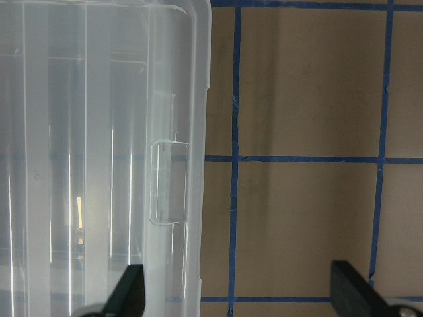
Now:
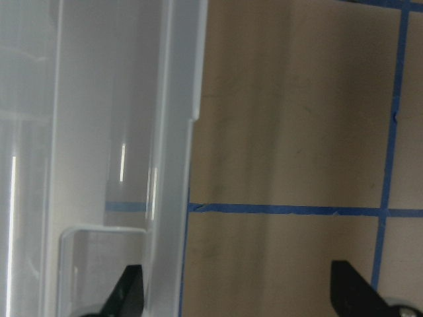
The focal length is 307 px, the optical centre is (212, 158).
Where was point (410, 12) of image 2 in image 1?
[394, 12]
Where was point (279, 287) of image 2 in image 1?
[304, 215]
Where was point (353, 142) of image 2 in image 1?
[354, 109]
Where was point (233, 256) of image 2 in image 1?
[269, 192]
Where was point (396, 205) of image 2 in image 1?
[391, 155]
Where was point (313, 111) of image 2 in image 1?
[323, 89]
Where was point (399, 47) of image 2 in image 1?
[387, 38]
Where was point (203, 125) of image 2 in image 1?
[246, 102]
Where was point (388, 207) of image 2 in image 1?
[385, 156]
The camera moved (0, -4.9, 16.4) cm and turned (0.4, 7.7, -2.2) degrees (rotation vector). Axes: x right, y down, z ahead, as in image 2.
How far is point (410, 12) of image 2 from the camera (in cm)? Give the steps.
Same point in image 1: (394, 12)
Lens distortion: small
With the camera's turn undone = (394, 12) rotated by (-0.4, -7.7, 2.2) degrees = (347, 30)
Disparity in x = 347 - 410 = -63 px
Pixels from centre = 347 - 212 = 135 px
Depth = (focal length × move right - pixels from centre × move ahead) / disparity = (307 × 0 - 135 × 16.4) / (-63) = (0 - 2214) / (-63) = -2214 / (-63) = 35.1 cm
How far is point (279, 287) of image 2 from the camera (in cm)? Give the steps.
Same point in image 1: (304, 215)
Lens distortion: small
With the camera's turn undone = (304, 215) rotated by (-0.4, -7.7, 2.2) degrees = (258, 218)
Disparity in y = 218 - 287 = -69 px
Pixels from centre = 218 - 158 = 60 px
Depth = (focal length × move down - pixels from centre × move ahead) / disparity = (307 × (-4.9) - 60 × 16.4) / (-69) = (-1504.3 - 984) / (-69) = -2488.3 / (-69) = 36.1 cm
